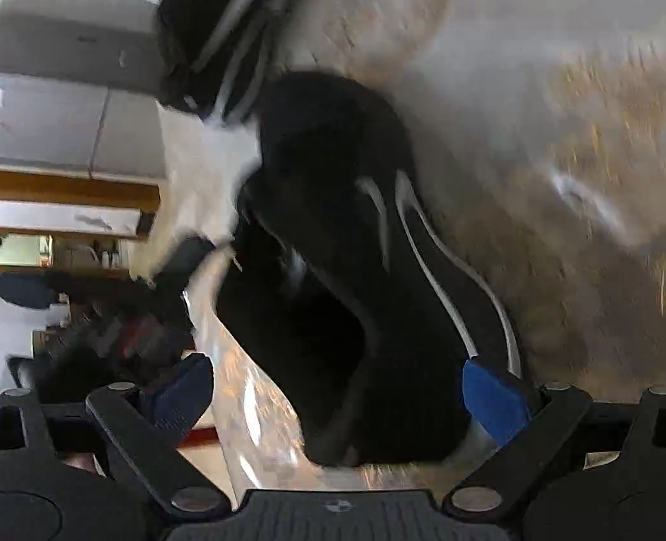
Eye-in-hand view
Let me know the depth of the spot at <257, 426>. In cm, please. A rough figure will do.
47 cm
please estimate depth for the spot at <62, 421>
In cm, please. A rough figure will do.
7 cm
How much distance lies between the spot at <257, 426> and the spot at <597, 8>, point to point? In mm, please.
455 mm
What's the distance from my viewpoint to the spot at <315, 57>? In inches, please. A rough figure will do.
16 in
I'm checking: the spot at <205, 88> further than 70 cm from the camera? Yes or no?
no
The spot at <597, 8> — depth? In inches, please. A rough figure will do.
7 in
